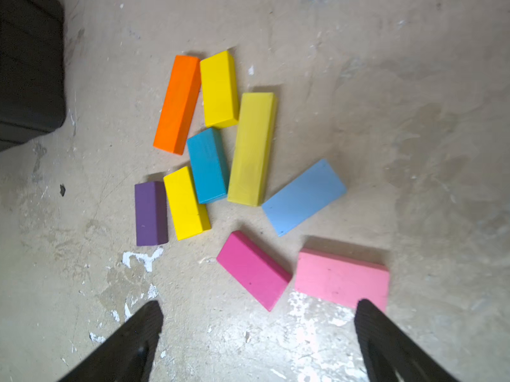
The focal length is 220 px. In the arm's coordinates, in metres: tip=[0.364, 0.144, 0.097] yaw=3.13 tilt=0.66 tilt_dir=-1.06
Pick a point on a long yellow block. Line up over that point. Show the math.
Long yellow block: pixel (258, 106)
Where the gripper would land: (295, 266)
Error right in the picture ≈ -0.026 m
Error up in the picture ≈ 0.124 m
Picture right, in the arm's axes = (cos(yaw), sin(yaw)) = (cos(3.13), sin(3.13)) = (-1.000, 0.012)
Picture up, in the arm's axes = (-sin(yaw), cos(yaw)) = (-0.012, -1.000)
Move = error right × picture right + error up × picture up = -0.026 × (-1.000, 0.012) + 0.124 × (-0.012, -1.000) = (0.025, -0.124) m
Target = tip + move = (0.364, 0.144) + (0.025, -0.124) = (0.389, 0.020) m
Distance to move = √(0.025² + (-0.124)²) = 0.126 m
Already lined up (within 0.02 m)? 0.126 ≥ 0.02, so no
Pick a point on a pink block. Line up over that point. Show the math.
Pink block: pixel (260, 275)
Where the gripper would land: (295, 266)
Error right in the picture ≈ -0.025 m
Error up in the picture ≈ -0.005 m
Picture right, in the arm's axes = (cos(yaw), sin(yaw)) = (cos(3.13), sin(3.13)) = (-1.000, 0.012)
Picture up, in the arm's axes = (-sin(yaw), cos(yaw)) = (-0.012, -1.000)
Move = error right × picture right + error up × picture up = -0.025 × (-1.000, 0.012) + (-0.005) × (-0.012, -1.000) = (0.025, 0.005) m
Target = tip + move = (0.364, 0.144) + (0.025, 0.005) = (0.389, 0.149) m
Distance to move = √(0.025² + 0.005²) = 0.025 m
Already lined up (within 0.02 m)? 0.025 ≥ 0.02, so no
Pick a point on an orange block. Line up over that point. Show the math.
Orange block: pixel (175, 117)
Where the gripper would land: (295, 266)
Error right in the picture ≈ -0.113 m
Error up in the picture ≈ 0.127 m
Picture right, in the arm's axes = (cos(yaw), sin(yaw)) = (cos(3.13), sin(3.13)) = (-1.000, 0.012)
Picture up, in the arm's axes = (-sin(yaw), cos(yaw)) = (-0.012, -1.000)
Move = error right × picture right + error up × picture up = -0.113 × (-1.000, 0.012) + 0.127 × (-0.012, -1.000) = (0.111, -0.128) m
Target = tip + move = (0.364, 0.144) + (0.111, -0.128) = (0.475, 0.016) m
Distance to move = √(0.111² + (-0.128)²) = 0.169 m
Already lined up (within 0.02 m)? 0.169 ≥ 0.02, so no
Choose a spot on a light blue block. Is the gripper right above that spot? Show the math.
Light blue block: pixel (317, 187)
Where the gripper would land: (295, 266)
Error right in the picture ≈ 0.020 m
Error up in the picture ≈ 0.058 m
Picture right, in the arm's axes = (cos(yaw), sin(yaw)) = (cos(3.13), sin(3.13)) = (-1.000, 0.012)
Picture up, in the arm's axes = (-sin(yaw), cos(yaw)) = (-0.012, -1.000)
Move = error right × picture right + error up × picture up = 0.020 × (-1.000, 0.012) + 0.058 × (-0.012, -1.000) = (-0.021, -0.058) m
Target = tip + move = (0.364, 0.144) + (-0.021, -0.058) = (0.343, 0.086) m
Distance to move = √((-0.021)² + (-0.058)²) = 0.062 m
Lined up (within 0.02 m)? 0.062 ≥ 0.02, so no
